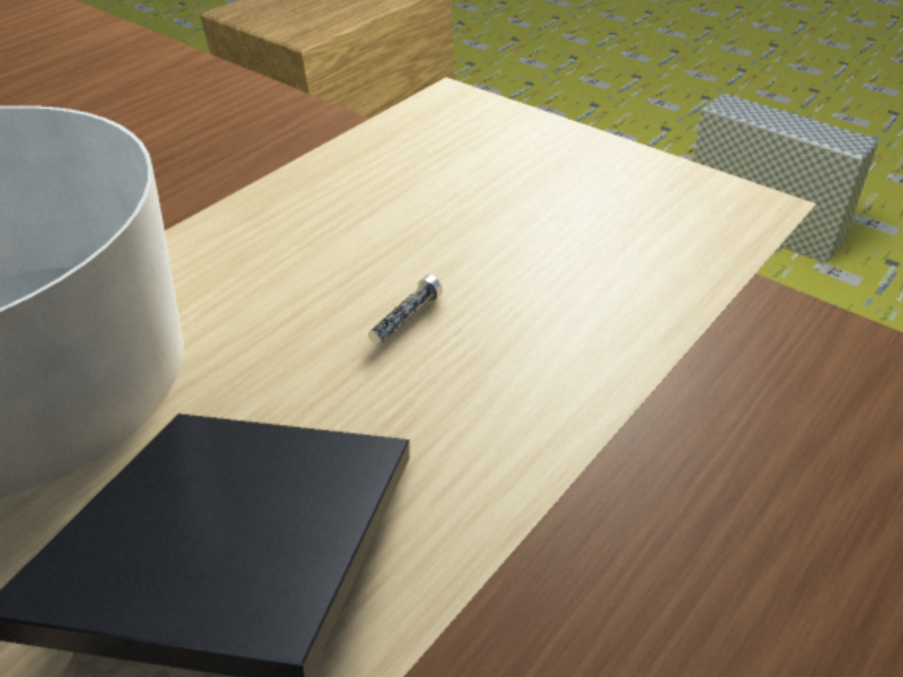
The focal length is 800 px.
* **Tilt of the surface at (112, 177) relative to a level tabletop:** 82°
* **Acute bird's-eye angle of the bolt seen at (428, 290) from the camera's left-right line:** 55°
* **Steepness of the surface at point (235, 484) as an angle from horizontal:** 17°
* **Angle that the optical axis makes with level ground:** 42°
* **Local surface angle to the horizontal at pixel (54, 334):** 82°
